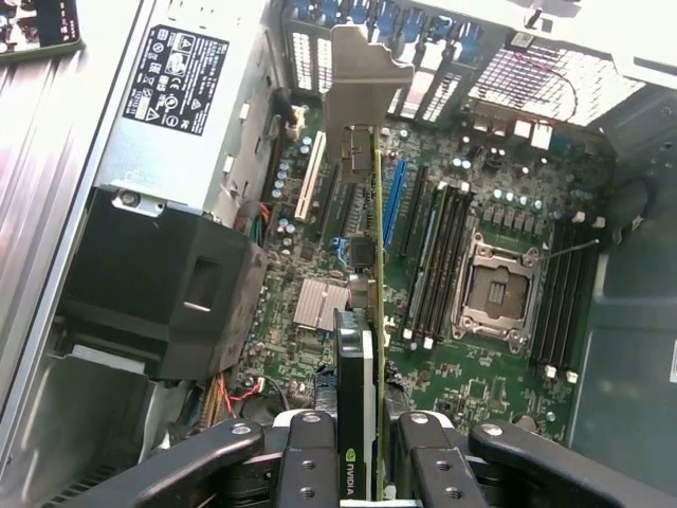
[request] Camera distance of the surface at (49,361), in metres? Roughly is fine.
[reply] 0.25
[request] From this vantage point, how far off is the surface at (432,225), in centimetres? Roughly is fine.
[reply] 39
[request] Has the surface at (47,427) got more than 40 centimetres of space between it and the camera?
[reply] No
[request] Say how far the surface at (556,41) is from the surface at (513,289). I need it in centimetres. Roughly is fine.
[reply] 21
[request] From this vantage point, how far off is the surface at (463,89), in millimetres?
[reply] 333
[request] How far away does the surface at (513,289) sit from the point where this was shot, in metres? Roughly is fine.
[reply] 0.39
